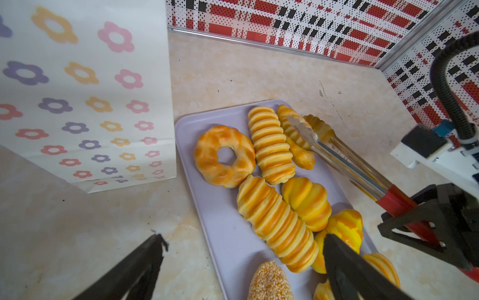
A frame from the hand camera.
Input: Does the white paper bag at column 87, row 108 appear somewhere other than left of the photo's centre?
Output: No
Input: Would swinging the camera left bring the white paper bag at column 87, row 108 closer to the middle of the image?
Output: Yes
